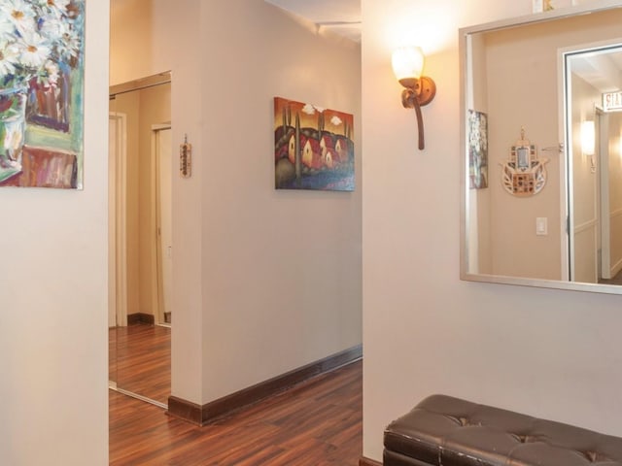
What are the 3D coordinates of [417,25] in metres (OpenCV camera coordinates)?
(0.48, -0.94, 2.33)

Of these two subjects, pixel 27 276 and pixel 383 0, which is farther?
pixel 383 0

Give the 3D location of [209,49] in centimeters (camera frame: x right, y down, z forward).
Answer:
(-64, -116, 325)

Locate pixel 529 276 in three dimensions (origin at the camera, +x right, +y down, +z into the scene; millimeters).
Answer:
(847, 168, 1999)

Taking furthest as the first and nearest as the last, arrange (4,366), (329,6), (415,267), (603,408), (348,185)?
1. (348,185)
2. (329,6)
3. (415,267)
4. (603,408)
5. (4,366)

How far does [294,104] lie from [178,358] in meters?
2.03

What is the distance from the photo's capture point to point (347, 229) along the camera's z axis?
14.9 ft

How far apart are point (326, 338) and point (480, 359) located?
223 cm

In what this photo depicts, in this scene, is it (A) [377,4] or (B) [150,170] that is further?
(B) [150,170]

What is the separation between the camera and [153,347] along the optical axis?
384cm

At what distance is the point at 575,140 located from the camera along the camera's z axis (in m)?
1.89

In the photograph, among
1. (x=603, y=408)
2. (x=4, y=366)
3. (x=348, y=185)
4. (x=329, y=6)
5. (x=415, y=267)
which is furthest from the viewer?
(x=348, y=185)

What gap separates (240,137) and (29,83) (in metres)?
1.90

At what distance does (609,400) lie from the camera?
1891 millimetres

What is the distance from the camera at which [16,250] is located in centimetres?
164

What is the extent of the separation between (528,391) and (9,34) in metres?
2.26

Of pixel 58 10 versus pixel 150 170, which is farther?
pixel 150 170

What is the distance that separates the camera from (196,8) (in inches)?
125

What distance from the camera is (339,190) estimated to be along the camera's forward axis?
436 cm

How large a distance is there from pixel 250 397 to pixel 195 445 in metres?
0.68

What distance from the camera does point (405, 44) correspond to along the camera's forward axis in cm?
237

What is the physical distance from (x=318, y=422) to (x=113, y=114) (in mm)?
2603

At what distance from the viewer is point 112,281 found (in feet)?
12.7
